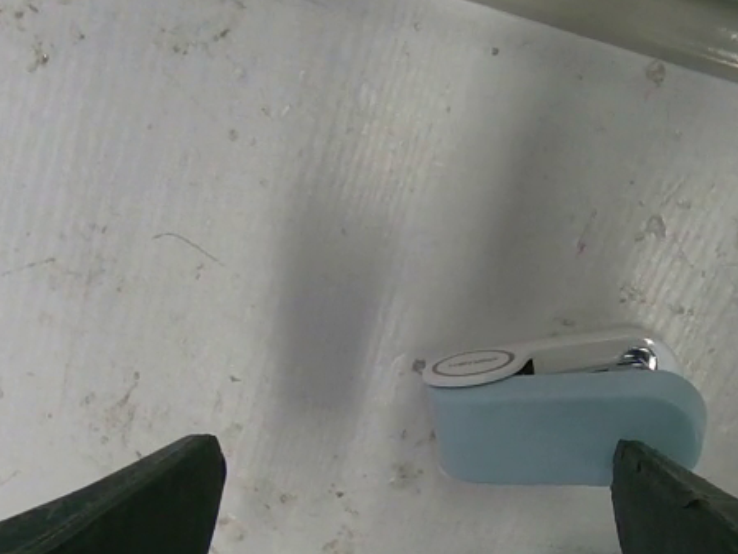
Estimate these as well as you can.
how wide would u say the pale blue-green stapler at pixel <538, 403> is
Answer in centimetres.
roughly 6.0 cm
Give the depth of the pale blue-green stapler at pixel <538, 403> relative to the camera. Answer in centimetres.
roughly 15.4 cm
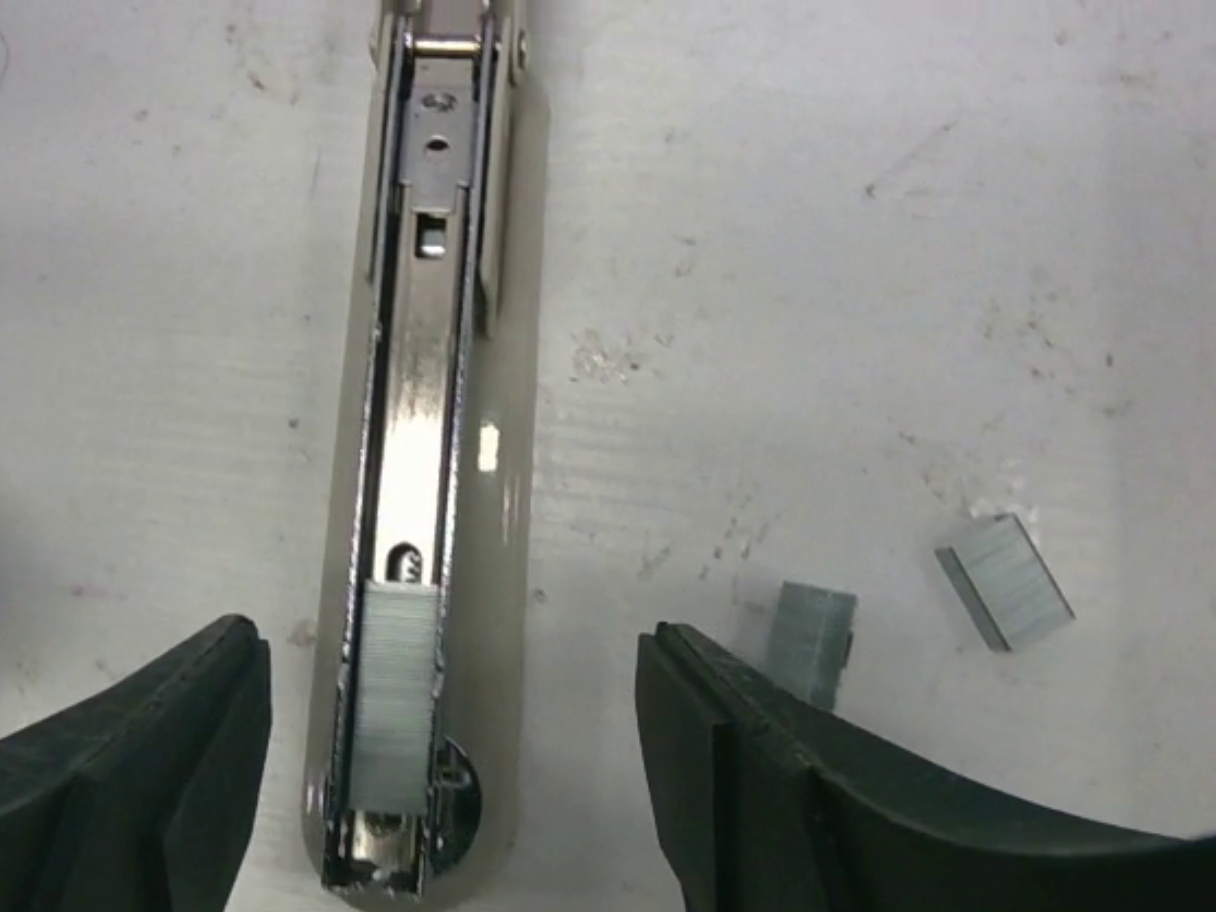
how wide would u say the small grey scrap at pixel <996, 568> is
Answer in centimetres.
roughly 1.4 cm
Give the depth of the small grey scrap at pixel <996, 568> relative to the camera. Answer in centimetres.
roughly 15.9 cm
